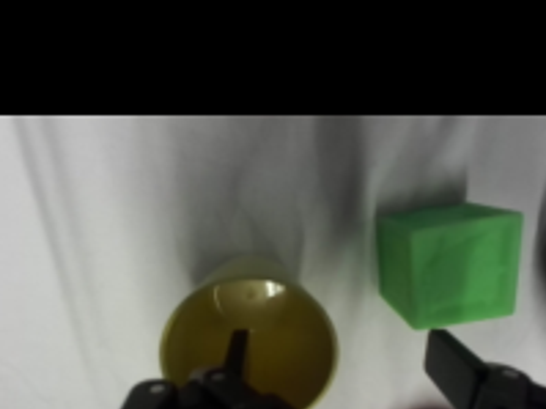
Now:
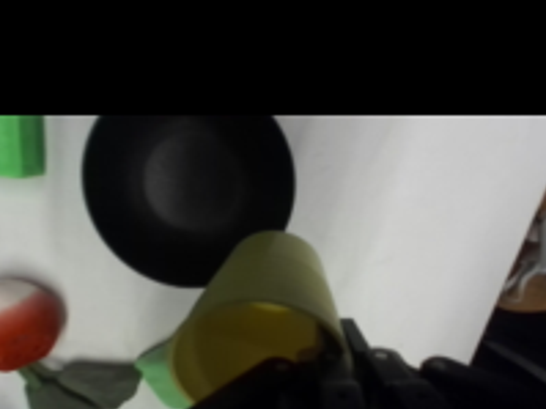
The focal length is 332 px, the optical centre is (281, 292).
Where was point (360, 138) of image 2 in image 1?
out of view
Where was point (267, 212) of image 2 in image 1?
out of view
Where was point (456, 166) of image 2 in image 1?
out of view
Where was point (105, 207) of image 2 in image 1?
out of view
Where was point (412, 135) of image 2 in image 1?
out of view
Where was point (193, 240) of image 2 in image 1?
out of view
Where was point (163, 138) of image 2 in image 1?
out of view
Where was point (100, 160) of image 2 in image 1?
out of view
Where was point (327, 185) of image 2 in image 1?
out of view
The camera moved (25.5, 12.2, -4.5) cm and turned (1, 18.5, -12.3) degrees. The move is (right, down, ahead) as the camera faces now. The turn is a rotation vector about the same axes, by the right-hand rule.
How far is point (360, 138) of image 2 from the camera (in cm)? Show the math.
Match in image 1: out of view, so can't triangulate
Depth ~ 36.3 cm
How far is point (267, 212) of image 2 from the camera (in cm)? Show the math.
Match in image 1: out of view, so can't triangulate
Depth ~ 33.1 cm
